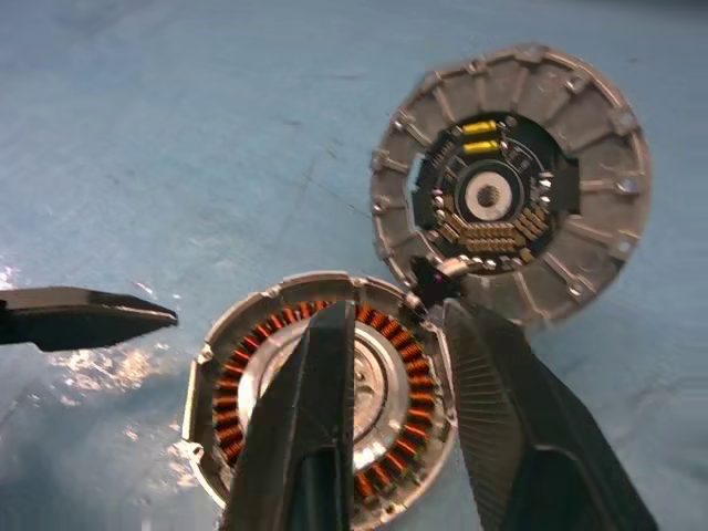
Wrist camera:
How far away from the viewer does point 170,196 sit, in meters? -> 0.257 m
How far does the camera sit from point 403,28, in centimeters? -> 35.8 cm
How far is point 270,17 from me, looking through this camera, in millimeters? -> 391 mm
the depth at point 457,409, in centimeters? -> 9.2 cm
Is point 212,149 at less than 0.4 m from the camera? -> Yes
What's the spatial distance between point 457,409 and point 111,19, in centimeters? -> 49.8 cm
